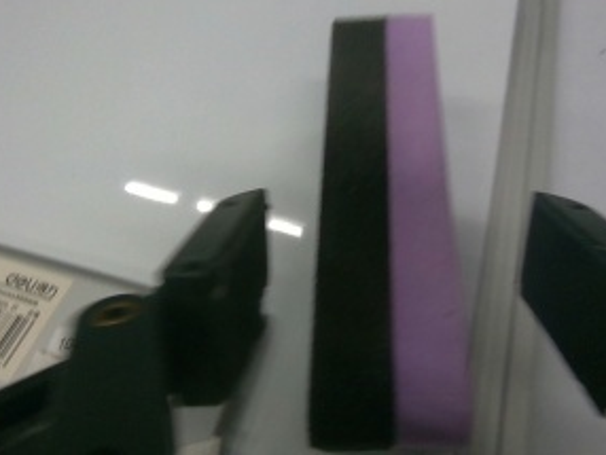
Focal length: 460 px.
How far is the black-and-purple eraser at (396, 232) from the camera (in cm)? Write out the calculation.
Real size: about 2.8 cm
Opposite edges: (321, 232), (454, 232)
Size in the image = 454 - 321 = 133 px
Distance = focal length * real size / size in the image = 460 * 2.8 / 133 = 9.7 cm
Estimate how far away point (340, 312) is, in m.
0.088
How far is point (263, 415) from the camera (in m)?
0.128
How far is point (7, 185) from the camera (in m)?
0.166
